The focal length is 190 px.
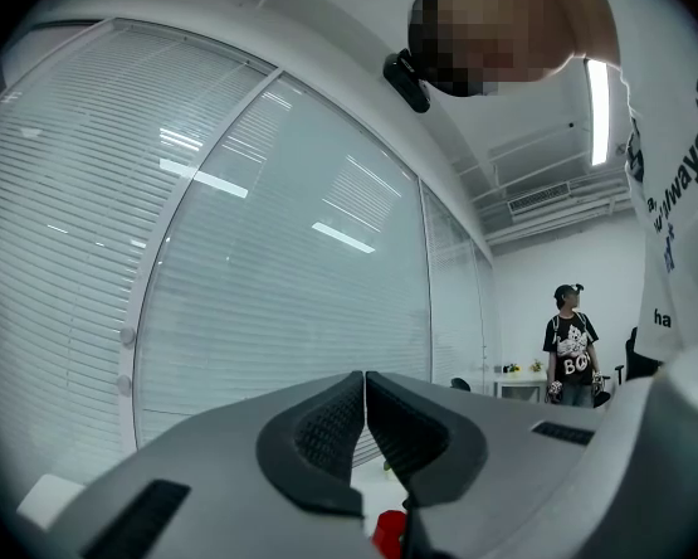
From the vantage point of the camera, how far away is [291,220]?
543 mm

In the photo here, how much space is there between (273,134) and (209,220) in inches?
15.56

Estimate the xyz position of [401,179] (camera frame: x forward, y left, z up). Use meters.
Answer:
(1.030, -0.310, 0.600)

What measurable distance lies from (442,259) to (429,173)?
718mm

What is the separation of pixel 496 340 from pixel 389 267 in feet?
6.495

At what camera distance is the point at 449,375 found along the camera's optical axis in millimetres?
942

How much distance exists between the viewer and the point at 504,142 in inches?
55.39

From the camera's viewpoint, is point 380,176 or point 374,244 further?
point 380,176

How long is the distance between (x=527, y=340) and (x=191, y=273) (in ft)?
9.908

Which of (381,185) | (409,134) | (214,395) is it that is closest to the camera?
(214,395)

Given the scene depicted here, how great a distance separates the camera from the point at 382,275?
29.61 inches

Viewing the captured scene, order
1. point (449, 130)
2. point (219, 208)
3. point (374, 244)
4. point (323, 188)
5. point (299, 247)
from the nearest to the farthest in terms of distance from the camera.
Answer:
point (219, 208)
point (299, 247)
point (323, 188)
point (374, 244)
point (449, 130)

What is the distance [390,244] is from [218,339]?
0.718 metres

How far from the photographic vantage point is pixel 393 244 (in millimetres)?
835

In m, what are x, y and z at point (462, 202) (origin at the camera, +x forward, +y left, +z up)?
(1.756, -1.205, 0.837)

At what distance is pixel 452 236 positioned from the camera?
1354 mm

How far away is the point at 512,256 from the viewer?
83.53 inches

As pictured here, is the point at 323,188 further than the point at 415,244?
No

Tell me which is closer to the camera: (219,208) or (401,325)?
(219,208)

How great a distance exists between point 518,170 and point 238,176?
2.872 m

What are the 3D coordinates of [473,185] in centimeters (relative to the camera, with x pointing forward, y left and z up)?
(206.4, -162.8, 124.9)

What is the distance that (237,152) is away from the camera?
0.460m

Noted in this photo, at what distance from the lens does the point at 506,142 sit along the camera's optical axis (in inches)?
55.30
